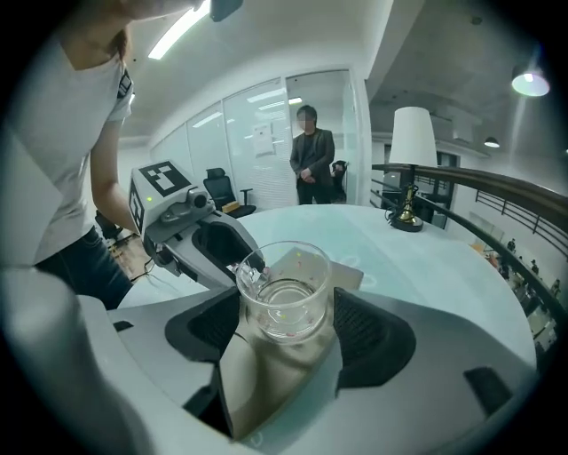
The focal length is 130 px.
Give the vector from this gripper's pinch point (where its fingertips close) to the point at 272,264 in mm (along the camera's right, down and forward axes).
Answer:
(-6, -12, 31)

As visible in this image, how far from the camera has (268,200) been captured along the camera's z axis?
206.1 cm

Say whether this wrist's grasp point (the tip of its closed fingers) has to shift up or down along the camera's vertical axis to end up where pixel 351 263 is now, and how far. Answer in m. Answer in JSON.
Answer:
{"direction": "down", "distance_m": 0.027}

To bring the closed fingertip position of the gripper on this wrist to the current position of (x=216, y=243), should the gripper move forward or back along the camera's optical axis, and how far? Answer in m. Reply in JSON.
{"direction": "forward", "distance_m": 0.073}

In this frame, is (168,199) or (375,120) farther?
(375,120)

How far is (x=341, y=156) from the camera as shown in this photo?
134.74 inches

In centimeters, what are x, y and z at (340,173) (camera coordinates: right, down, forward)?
(142.5, -132.6, 316.5)

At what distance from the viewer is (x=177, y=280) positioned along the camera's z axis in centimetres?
26.5

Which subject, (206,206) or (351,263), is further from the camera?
(351,263)

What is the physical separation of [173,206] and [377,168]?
1.947 meters

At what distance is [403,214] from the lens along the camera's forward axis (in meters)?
0.352

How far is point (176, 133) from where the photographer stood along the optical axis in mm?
2008

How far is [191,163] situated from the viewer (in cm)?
220.3

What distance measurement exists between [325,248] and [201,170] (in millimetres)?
2737

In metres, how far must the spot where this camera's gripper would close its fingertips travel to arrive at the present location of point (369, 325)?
0.075

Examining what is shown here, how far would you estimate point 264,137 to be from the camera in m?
1.698

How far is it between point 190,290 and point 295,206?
0.571 metres

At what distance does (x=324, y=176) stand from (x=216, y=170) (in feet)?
5.282

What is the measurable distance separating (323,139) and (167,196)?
1340 millimetres

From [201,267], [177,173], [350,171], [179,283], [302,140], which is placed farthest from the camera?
[350,171]

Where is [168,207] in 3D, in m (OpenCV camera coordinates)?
(-0.135, -0.021, 0.126)

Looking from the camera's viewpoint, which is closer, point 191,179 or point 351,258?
point 191,179

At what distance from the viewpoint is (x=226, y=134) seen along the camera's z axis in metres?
1.820

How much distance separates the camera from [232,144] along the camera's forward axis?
1.863 meters

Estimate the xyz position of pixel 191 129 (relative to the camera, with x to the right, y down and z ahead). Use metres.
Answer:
(-1.763, -1.820, 1.907)

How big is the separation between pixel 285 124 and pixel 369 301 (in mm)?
2034

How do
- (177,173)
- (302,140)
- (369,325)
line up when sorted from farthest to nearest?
(302,140)
(177,173)
(369,325)
